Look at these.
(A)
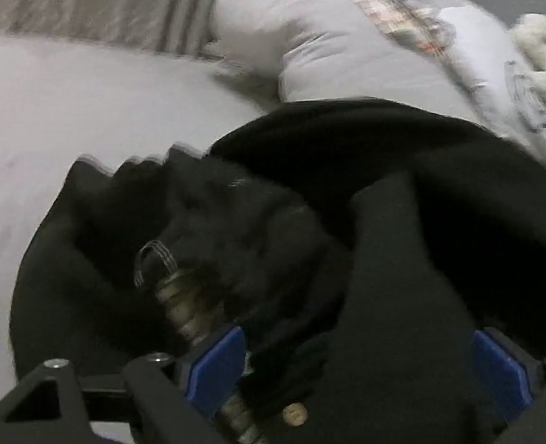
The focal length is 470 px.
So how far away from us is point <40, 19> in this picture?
Approximately 1893 mm.

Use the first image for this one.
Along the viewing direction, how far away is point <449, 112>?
Close to 652 mm.

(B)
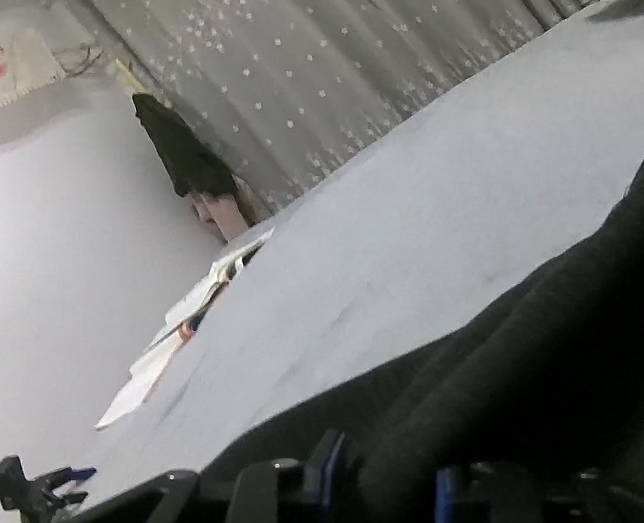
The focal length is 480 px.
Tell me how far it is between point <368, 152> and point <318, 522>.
Approximately 1150 mm.

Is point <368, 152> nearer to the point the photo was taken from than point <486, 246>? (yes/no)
No.

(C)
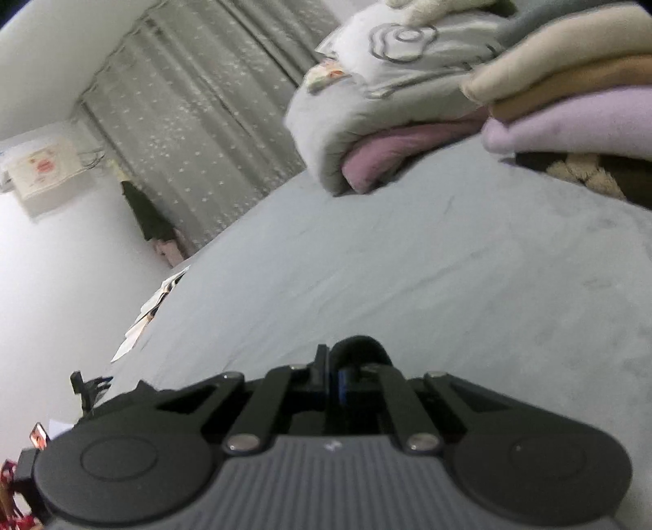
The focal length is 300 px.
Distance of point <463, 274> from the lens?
It's about 222 mm away.

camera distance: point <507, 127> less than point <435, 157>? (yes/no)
Yes.

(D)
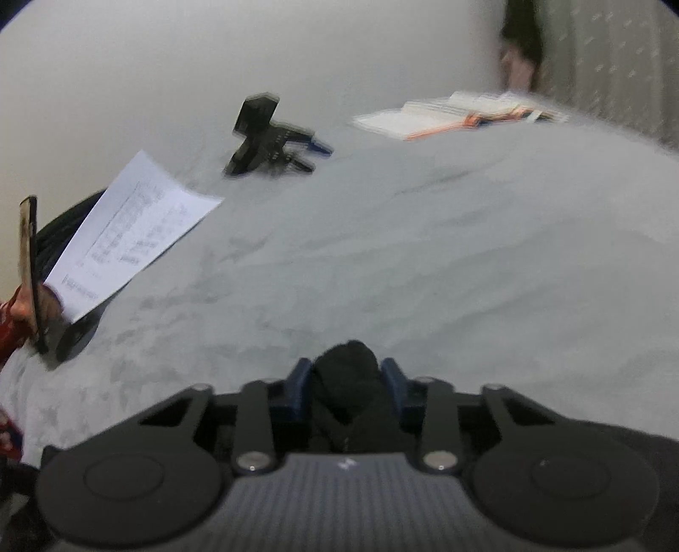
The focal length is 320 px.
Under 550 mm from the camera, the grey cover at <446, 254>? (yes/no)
Yes.

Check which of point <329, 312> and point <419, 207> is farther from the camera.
My answer is point <419, 207>.

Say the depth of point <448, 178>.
Somewhere near 391 mm.

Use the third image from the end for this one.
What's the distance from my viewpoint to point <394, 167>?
It's about 771 mm away.

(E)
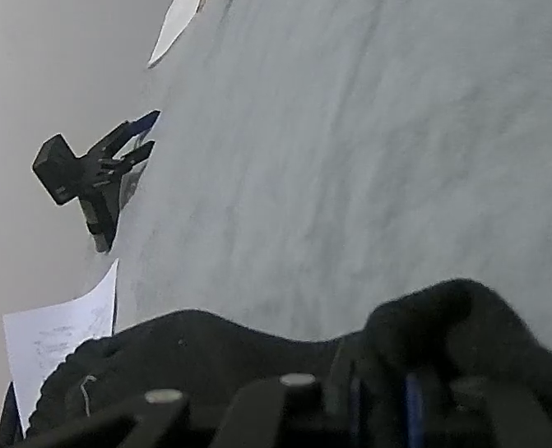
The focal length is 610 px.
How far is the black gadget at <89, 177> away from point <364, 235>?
I get 692 mm.

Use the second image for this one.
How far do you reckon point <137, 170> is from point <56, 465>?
They're about 1492 mm apart.

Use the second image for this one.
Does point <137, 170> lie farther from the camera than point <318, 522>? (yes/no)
Yes.

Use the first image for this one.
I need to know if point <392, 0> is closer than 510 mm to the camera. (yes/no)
No.

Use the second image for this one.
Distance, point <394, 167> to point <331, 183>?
~433 mm

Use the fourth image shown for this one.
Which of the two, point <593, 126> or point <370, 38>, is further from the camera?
Point <370, 38> is further away.

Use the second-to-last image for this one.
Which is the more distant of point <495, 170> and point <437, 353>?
Point <495, 170>.

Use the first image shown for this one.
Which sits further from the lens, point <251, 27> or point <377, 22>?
Point <251, 27>.

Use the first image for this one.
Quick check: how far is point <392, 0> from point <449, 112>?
I'd say 412 mm.

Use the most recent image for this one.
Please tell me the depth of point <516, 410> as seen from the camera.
It's roughly 81 mm from the lens.

